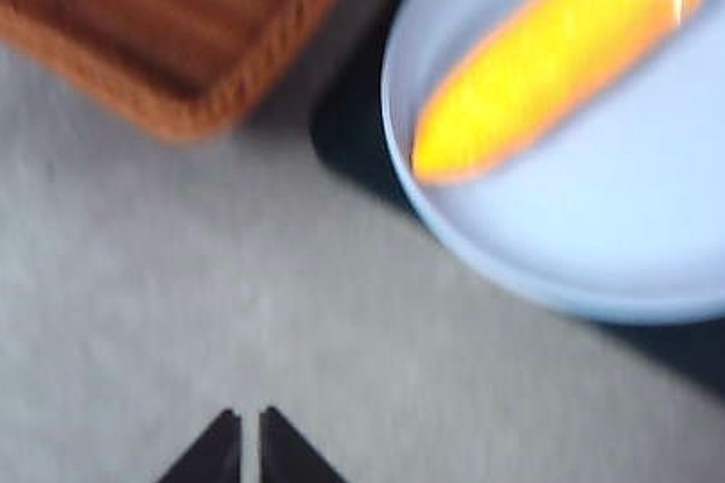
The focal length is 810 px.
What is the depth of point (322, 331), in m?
0.360
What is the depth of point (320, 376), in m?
0.353
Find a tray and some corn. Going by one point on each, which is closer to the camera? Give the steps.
Tray: pixel (182, 38), depth: about 42.6 cm
Corn: pixel (580, 33), depth: about 31.8 cm
Depths: 31.8 < 42.6
Answer: corn
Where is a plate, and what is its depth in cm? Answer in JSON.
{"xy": [655, 212], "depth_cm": 32.8}
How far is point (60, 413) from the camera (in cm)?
38.4
